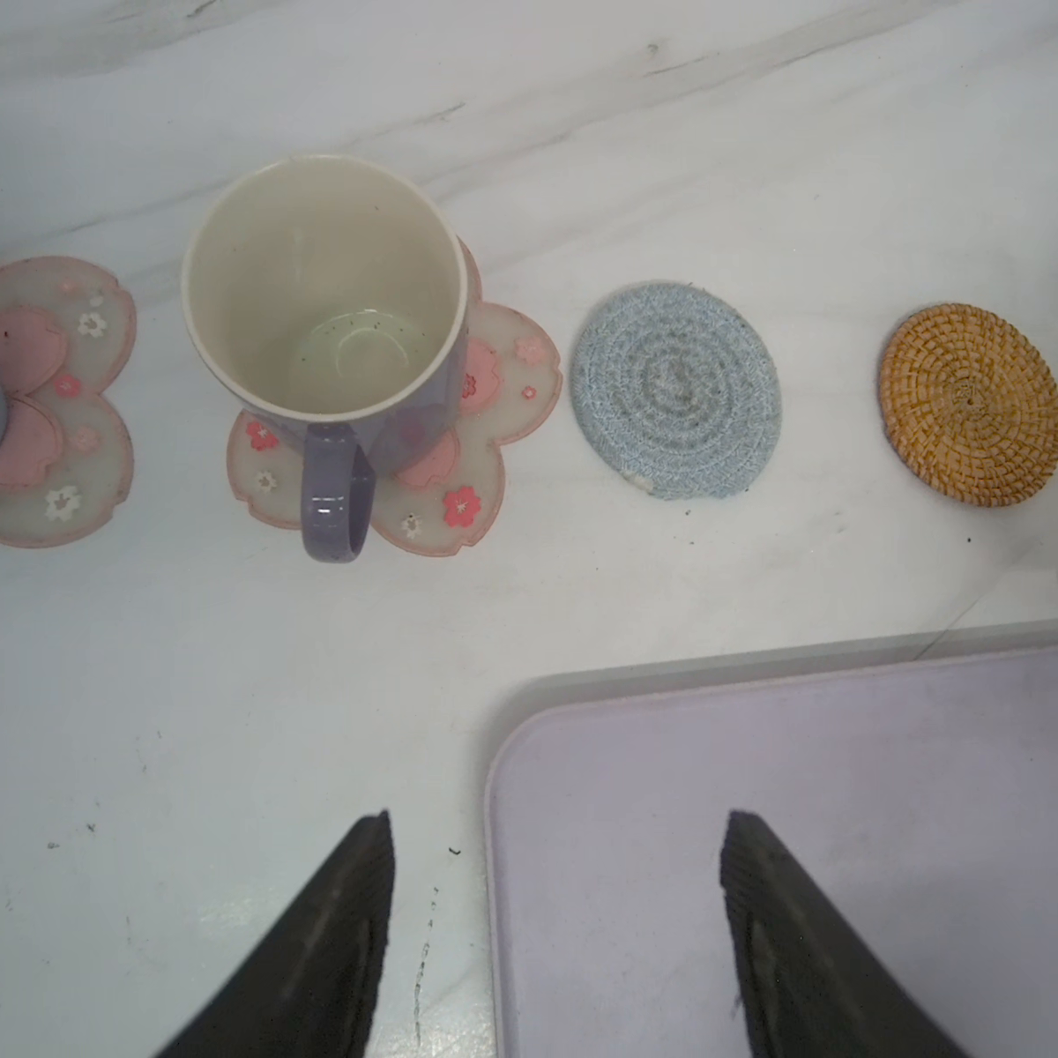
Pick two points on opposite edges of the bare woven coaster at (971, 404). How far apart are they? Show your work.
Physical size ≈ 10.8 cm
Edge pixels: (971, 305), (971, 504)
Apparent size = 504 − 305 = 199 px
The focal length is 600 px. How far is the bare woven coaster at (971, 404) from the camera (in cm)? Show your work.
Depth = focal length × physical size ÷ apparent size = 600 × 10.8 ÷ 199 = 32.6 cm
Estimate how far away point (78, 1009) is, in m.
0.21
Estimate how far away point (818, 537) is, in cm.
29.4
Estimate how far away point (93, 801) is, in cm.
22.6
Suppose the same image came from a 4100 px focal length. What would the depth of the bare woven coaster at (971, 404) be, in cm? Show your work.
Depth = focal length × physical size ÷ apparent size = 4100 × 10.8 ÷ 199 = 222.5 cm
